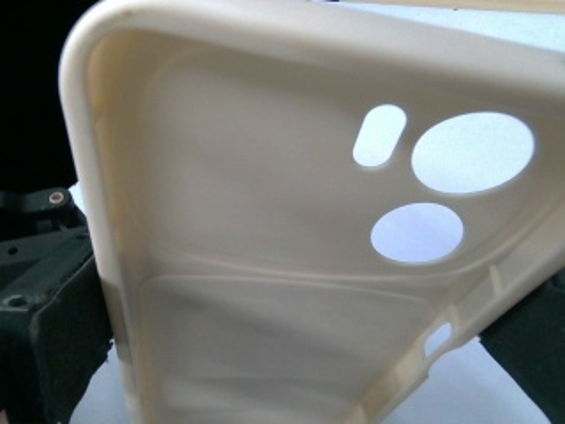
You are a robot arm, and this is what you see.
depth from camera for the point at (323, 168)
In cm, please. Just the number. 6.5
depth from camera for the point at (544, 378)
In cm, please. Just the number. 7.5
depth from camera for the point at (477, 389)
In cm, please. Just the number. 16.7
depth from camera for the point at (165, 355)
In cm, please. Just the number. 9.6
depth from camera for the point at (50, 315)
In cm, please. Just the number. 5.9
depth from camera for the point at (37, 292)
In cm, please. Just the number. 5.9
